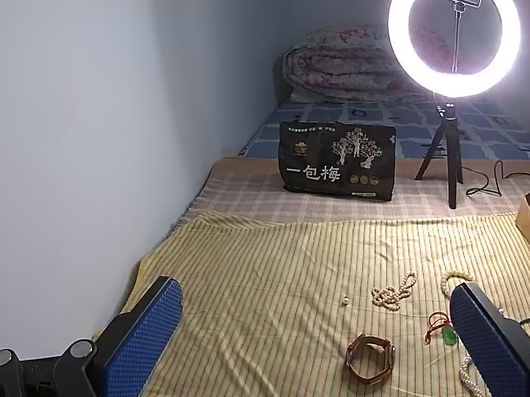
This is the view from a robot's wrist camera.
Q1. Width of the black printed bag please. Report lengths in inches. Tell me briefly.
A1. The black printed bag: about 5.7 inches.

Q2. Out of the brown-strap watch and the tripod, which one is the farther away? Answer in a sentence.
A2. The tripod, it's more distant.

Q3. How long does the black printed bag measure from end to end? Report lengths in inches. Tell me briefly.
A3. Probably 9.3 inches.

